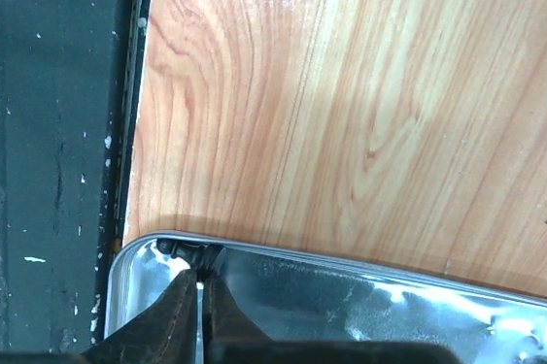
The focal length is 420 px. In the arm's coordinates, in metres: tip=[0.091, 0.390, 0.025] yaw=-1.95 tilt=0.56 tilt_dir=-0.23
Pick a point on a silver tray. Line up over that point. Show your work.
Silver tray: pixel (311, 296)
Going straight down, the gripper lands at: (204, 269)
Offset right in the image ≈ 0.040 m
Offset up in the image ≈ -0.008 m
Image right, in the arm's axes = (cos(yaw), sin(yaw)) = (cos(-1.95), sin(-1.95)) = (-0.370, -0.929)
Image up, in the arm's axes = (-sin(yaw), cos(yaw)) = (0.929, -0.370)
Move = offset right * image right + offset up * image up = 0.040 * (-0.370, -0.929) + (-0.008) * (0.929, -0.370) = (-0.022, -0.034) m
Goal = tip + move = (0.091, 0.390) + (-0.022, -0.034) = (0.069, 0.356) m
Distance to move = sqrt((-0.022)^2 + (-0.034)^2) = 0.040 m
Lined up before the move (within 0.02 m)? 0.040 >= 0.02, so no
